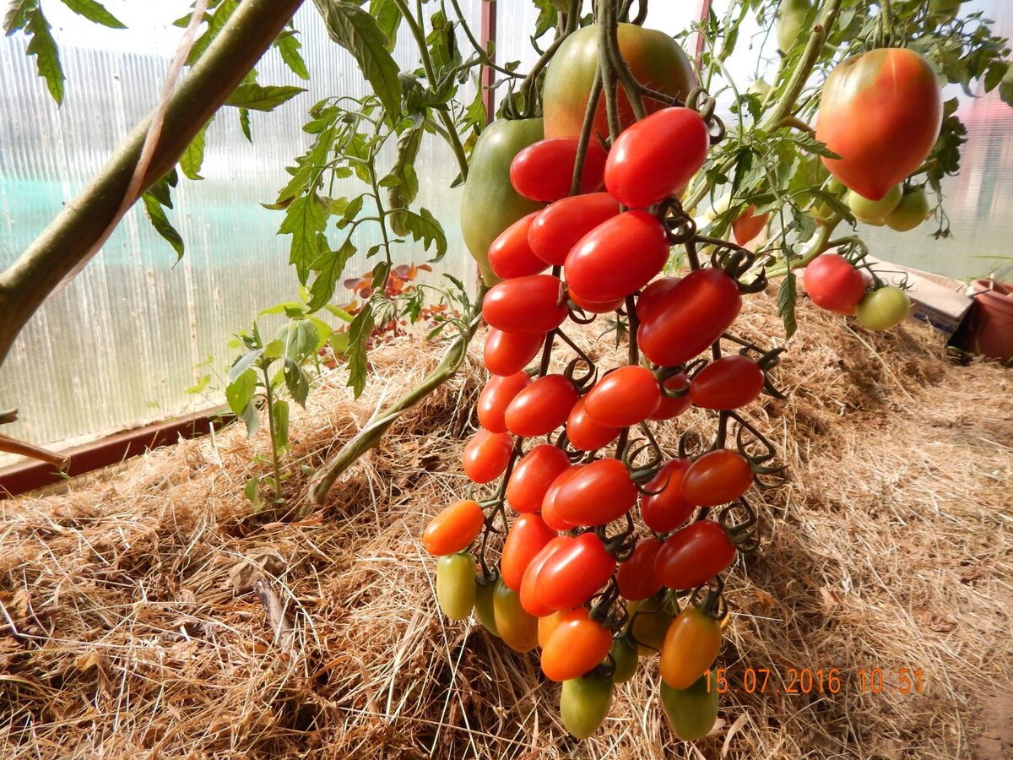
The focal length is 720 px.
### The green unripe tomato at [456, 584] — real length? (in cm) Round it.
3 cm.

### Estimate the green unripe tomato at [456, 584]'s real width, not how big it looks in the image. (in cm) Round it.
2 cm.

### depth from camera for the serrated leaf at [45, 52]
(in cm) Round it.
36 cm.

